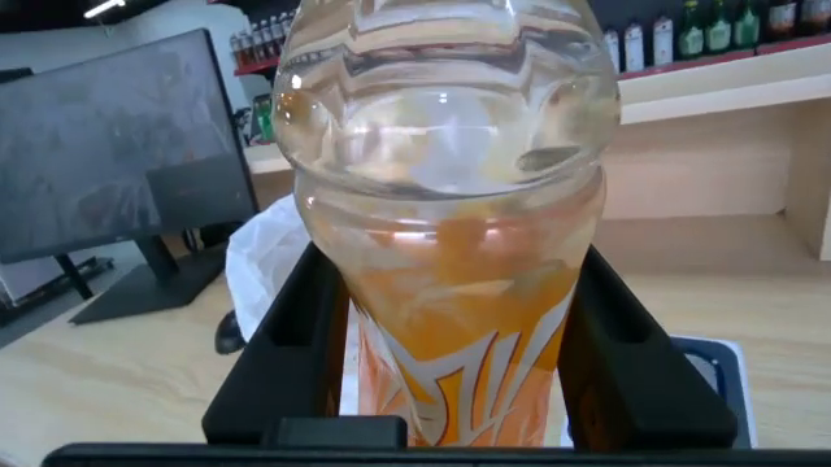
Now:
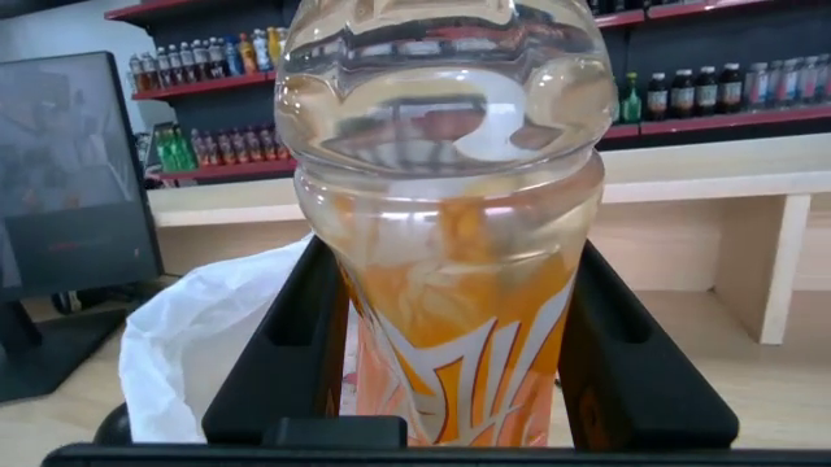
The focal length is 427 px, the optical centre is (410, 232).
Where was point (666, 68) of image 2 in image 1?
out of view
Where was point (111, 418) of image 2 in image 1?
[225, 320]
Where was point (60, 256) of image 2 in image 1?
[184, 200]
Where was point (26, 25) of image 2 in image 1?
[149, 16]
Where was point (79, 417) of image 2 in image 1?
[205, 319]
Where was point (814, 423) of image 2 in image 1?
out of view
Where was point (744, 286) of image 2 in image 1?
[810, 203]
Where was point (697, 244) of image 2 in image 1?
[763, 164]
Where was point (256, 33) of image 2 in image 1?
out of view
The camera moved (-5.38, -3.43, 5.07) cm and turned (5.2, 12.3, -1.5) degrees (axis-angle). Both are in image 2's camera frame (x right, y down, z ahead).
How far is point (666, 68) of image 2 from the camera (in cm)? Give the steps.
In image 1: out of view, so can't triangulate
Depth by eye: about 171.3 cm
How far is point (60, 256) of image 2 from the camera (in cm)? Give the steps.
In image 1: (184, 200)
Lens distortion: small
With the camera's turn undone = (184, 200) rotated by (-5.2, -12.3, 1.5) degrees = (51, 229)
Parallax in y = 229 - 256 = -27 px
Pixels from centre = 229 - 232 = -3 px
Depth = (focal length * move down - pixels from centre * move ahead) / parallax = (427 * (-3.43) - (-3) * 5.07) / (-27) = (-1464.61 - (-15.21)) / (-27) = -1449.4 / (-27) = 53.7 cm
